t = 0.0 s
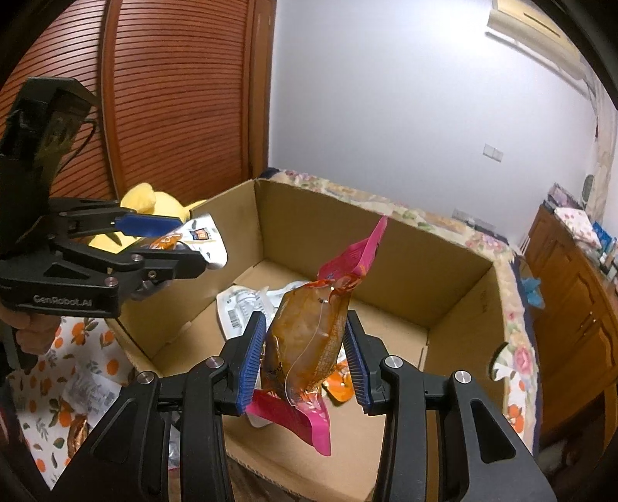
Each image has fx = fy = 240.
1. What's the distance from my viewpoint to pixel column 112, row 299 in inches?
3.2
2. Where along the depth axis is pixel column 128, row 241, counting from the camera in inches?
19.0
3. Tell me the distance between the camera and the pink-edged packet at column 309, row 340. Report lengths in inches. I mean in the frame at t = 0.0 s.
3.7
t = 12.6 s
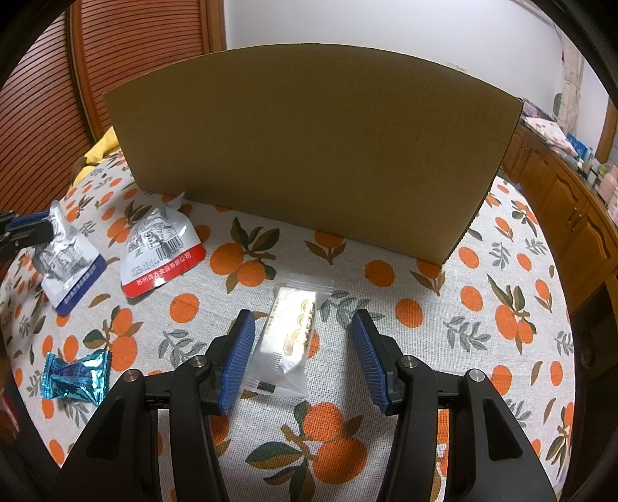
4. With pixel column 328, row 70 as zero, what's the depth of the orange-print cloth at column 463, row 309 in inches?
1.8
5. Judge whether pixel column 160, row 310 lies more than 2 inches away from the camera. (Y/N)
Y
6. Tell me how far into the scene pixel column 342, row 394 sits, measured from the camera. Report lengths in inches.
3.9
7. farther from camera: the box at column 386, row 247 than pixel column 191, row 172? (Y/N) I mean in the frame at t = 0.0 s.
N
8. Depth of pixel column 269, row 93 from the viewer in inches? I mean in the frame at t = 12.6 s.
3.8
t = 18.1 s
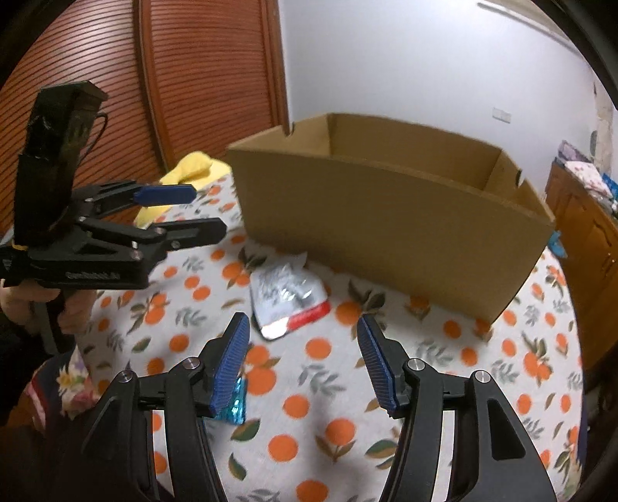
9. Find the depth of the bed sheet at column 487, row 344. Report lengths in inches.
6.3
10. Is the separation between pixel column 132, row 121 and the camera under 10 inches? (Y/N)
N
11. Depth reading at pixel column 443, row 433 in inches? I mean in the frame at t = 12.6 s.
3.2
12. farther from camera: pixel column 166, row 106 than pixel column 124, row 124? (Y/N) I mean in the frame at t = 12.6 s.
N
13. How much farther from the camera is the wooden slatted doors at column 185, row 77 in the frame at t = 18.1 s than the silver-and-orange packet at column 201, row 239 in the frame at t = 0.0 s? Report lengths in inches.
18.3
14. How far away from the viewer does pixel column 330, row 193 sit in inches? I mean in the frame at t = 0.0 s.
46.9
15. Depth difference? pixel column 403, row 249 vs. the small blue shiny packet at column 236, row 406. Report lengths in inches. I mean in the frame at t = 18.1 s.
1.6
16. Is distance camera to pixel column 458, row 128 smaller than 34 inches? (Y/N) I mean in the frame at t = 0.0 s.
N
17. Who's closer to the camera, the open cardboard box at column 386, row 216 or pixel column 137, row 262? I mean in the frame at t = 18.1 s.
pixel column 137, row 262
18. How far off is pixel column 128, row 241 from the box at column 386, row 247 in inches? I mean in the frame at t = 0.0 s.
22.8
